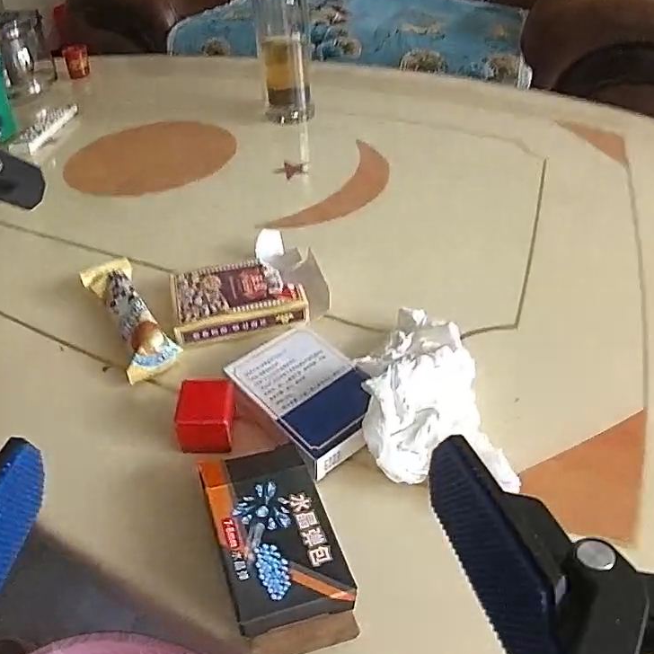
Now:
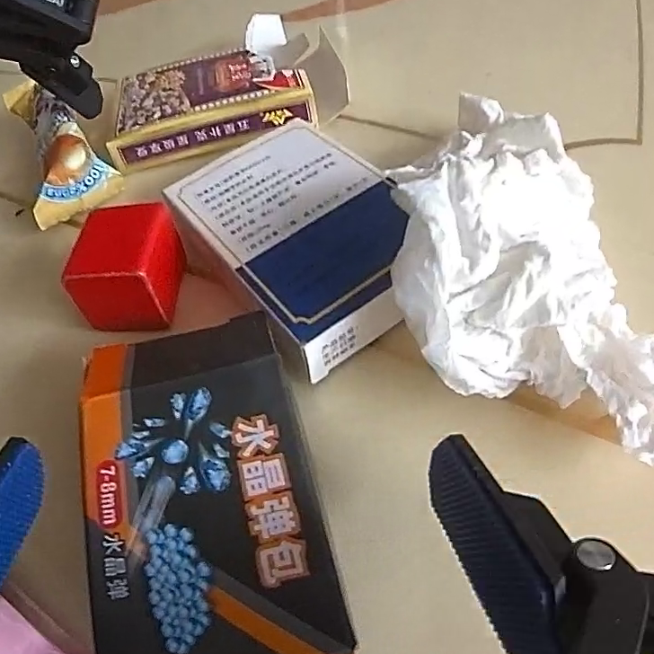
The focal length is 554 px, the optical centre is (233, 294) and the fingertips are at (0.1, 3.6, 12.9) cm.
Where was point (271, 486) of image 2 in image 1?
[311, 524]
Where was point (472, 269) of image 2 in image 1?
[401, 422]
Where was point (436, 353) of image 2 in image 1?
[383, 462]
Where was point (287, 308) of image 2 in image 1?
[306, 441]
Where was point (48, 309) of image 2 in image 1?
[147, 438]
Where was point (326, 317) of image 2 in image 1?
[326, 446]
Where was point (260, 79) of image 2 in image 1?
[273, 290]
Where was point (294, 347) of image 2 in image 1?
[311, 460]
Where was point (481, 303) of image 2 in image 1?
[405, 437]
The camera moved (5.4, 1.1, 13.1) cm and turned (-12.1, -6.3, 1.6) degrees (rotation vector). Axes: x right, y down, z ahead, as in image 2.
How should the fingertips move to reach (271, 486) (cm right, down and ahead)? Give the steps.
Same point in image 1: (311, 524)
Lens distortion: noticeable, but triangulation still works here
Corrected for the turn = (311, 524) rotated by (12.1, 6.3, -1.6) degrees = (372, 396)
Shift in x = 372 - 271 = 101 px
Pixels from centre = 372 - 233 = 139 px
Depth = (focal length × move right - pixels from centre × move ahead) / shift = (554 × 5.4 - 139 × 13.1) / 101 = (2991.6 - 1820.9) / 101 = 1170.7 / 101 = 11.6 cm
Right of the camera ≈ 0.8 cm
Down from the camera ≈ 4.2 cm
From the fingertips = (right, down, depth) - fingertips = (0.8, 4.2, 11.6) - (0.1, 3.6, 12.9) = (0.7, 0.6, -1.3) cm
Is that point where the fingertips would close? yes
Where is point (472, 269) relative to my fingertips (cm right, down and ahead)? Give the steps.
Same point in image 1: (401, 422)
Lens distortion: too large to triangulate
Depth ≈ 11.7 cm
Right of the camera ≈ 5.4 cm
Down from the camera ≈ -0.6 cm
From the fingertips = (right, down, depth) - fingertips = (5.4, -0.6, 11.7) - (0.1, 3.6, 12.9) = (5.3, -4.2, -1.2) cm
Is that point where the fingertips would close? no
